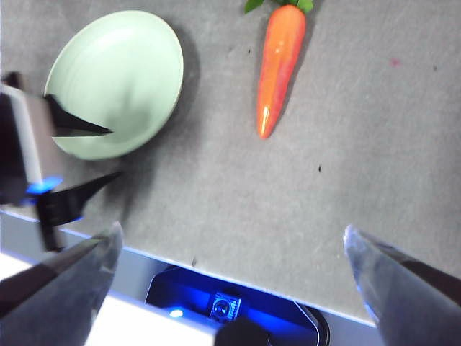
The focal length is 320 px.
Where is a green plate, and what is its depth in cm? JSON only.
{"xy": [116, 76], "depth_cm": 43.0}
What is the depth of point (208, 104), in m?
0.382
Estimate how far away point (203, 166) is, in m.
0.365
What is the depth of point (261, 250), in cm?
32.5
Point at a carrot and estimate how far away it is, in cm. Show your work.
Location: (285, 32)
Opposite edges: (262, 63), (292, 71)
Apparent span = √((292 - 262)² + (71 - 63)²) = 31 px
True span ≈ 3.3 cm
Distance = focal length · true span / apparent span = 320 · 3.3 / 31 = 34.1 cm
